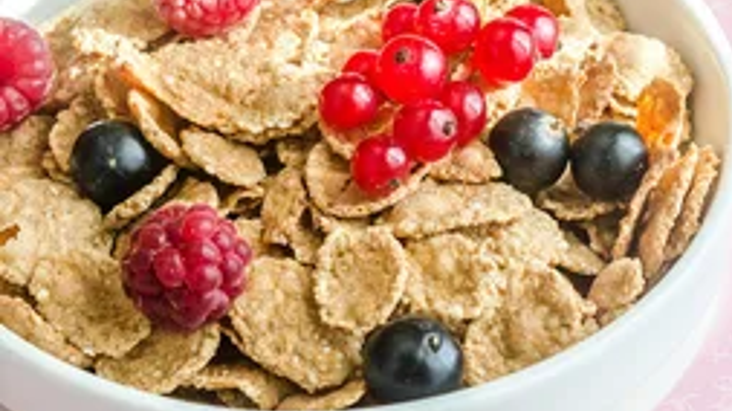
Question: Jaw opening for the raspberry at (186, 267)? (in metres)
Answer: about 0.022m

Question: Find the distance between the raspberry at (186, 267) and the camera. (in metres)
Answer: about 0.540m

